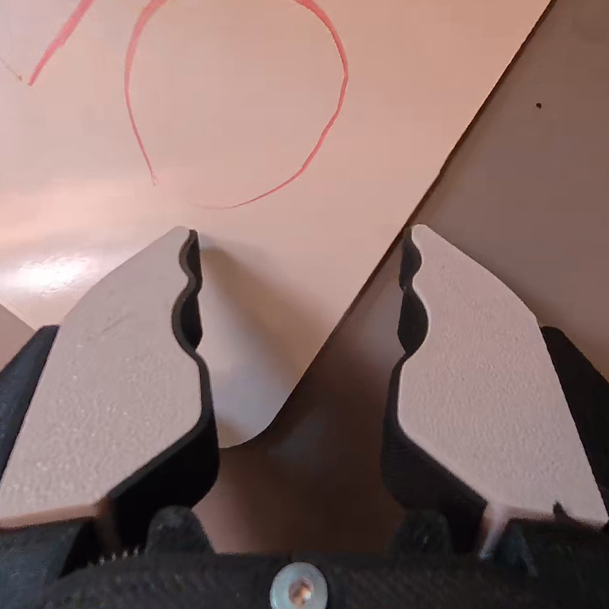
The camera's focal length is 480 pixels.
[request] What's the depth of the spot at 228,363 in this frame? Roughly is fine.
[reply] Maybe 15 cm.
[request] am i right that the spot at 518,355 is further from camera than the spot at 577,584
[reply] Yep.
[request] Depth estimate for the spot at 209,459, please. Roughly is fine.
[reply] The depth is 8 cm.
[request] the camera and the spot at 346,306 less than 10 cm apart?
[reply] Nope.
